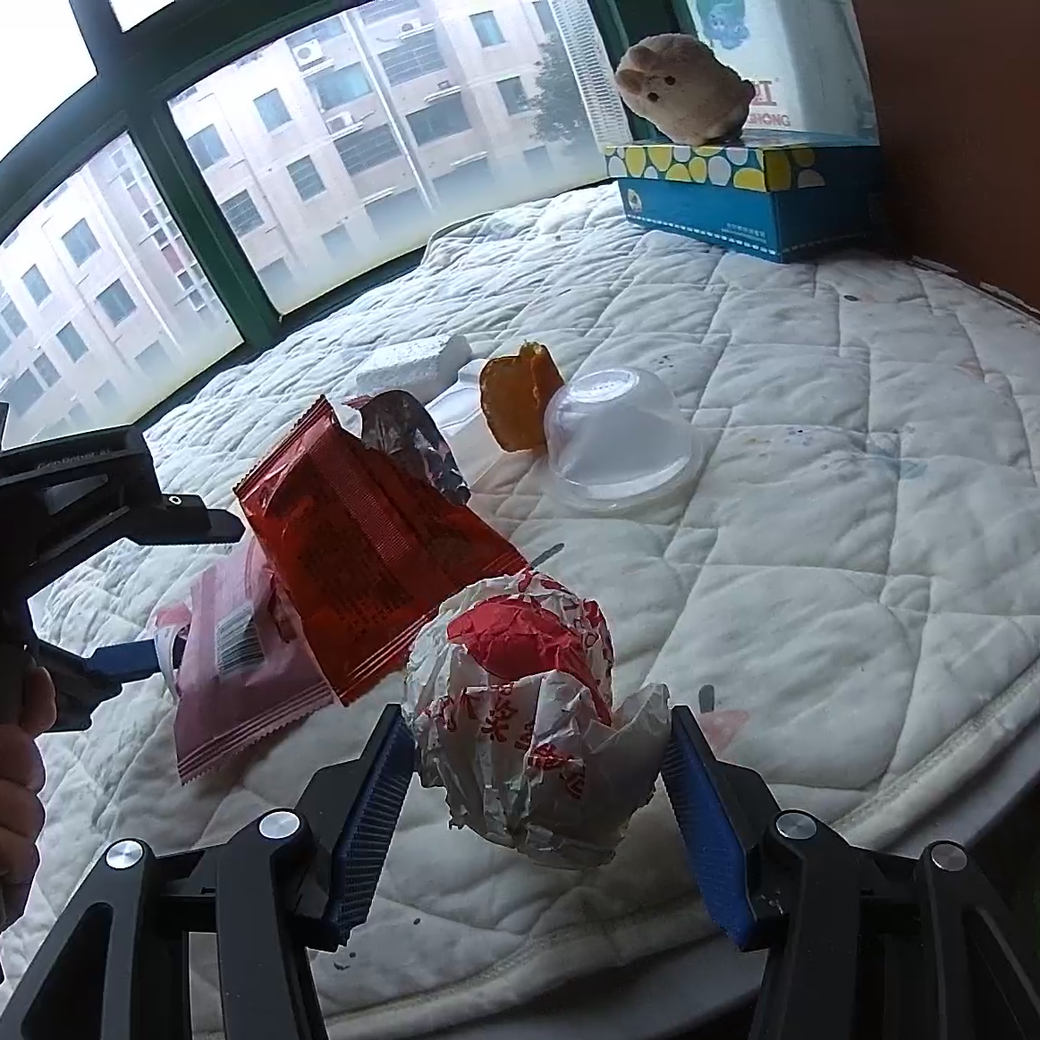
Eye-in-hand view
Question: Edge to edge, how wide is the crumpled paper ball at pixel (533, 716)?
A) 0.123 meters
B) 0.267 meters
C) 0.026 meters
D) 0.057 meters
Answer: D

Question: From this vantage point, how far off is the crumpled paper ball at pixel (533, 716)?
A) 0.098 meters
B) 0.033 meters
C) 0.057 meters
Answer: A

